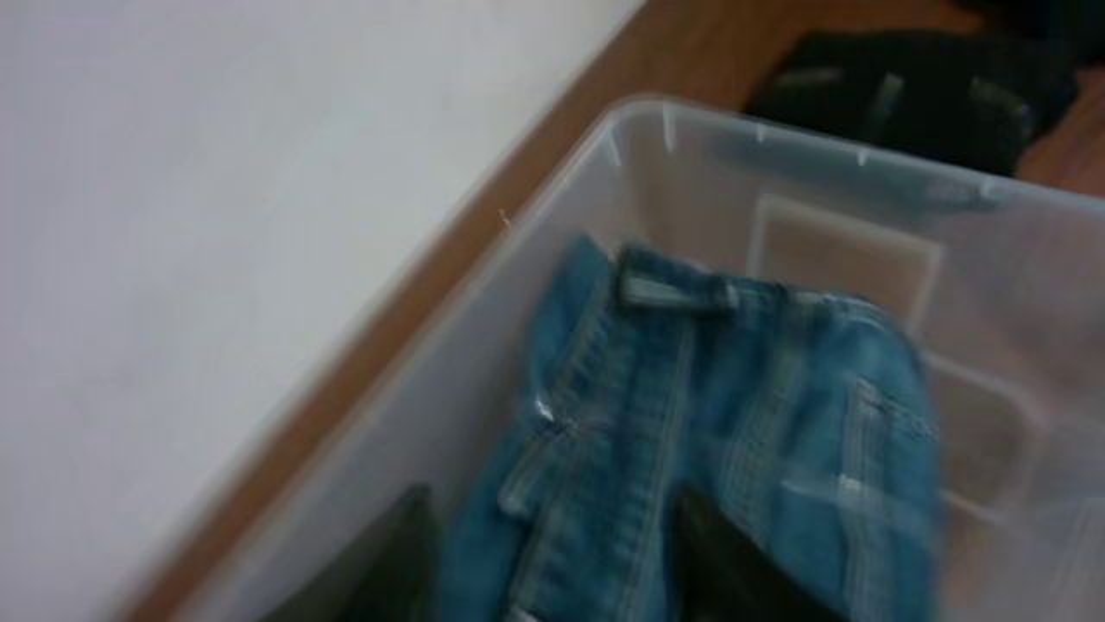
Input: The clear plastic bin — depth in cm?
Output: 25.4 centimeters.
